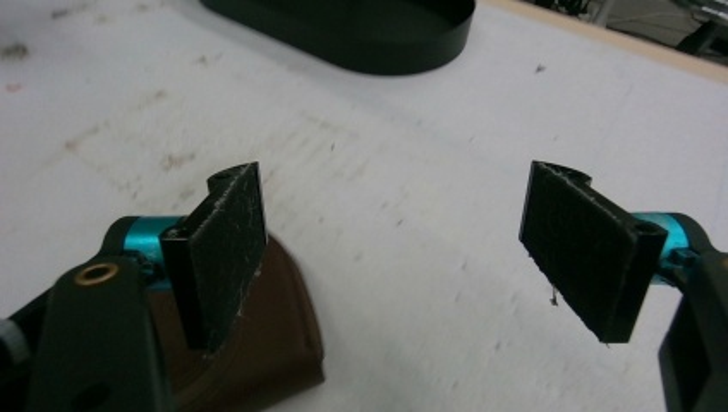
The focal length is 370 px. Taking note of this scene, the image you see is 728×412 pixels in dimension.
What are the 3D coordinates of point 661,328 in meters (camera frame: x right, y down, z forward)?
(0.143, 0.059, 0.177)

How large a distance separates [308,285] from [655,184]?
223 millimetres

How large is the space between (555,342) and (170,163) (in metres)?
0.238

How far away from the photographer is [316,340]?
6.48 inches

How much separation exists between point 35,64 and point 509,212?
379 millimetres

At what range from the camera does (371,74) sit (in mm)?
298

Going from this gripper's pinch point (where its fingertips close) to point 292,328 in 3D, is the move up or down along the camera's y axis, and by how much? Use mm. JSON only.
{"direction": "down", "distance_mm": 47}

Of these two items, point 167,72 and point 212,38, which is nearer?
point 167,72

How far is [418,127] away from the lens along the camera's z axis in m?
0.261

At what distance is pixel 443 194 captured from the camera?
225 mm

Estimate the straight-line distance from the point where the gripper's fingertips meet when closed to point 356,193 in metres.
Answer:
0.113

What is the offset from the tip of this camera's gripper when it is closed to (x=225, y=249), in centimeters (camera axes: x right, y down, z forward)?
(-3.9, 0.3, -3.0)

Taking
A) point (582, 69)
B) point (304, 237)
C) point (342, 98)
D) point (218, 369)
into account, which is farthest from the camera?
point (582, 69)

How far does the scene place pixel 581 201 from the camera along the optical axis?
3.30 inches

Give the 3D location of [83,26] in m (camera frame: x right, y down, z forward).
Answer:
(-0.257, -0.164, 0.339)

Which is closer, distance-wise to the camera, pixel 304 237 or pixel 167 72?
pixel 304 237

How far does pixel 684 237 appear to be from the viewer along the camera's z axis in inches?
3.13

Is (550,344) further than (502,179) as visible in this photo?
No

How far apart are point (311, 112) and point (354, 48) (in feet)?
0.207

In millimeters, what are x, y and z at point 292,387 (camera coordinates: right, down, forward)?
(-29, 75, 154)

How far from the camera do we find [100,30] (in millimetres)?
335

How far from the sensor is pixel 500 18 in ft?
1.196

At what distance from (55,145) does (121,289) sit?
0.818 feet

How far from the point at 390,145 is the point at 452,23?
0.169 metres

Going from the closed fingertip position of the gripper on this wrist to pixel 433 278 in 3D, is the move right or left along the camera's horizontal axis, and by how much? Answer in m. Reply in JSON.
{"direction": "right", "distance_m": 0.027}

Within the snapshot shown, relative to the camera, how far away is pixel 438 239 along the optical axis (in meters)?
0.206

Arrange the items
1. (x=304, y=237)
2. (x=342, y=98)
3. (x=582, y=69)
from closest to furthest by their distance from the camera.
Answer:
(x=304, y=237) < (x=342, y=98) < (x=582, y=69)
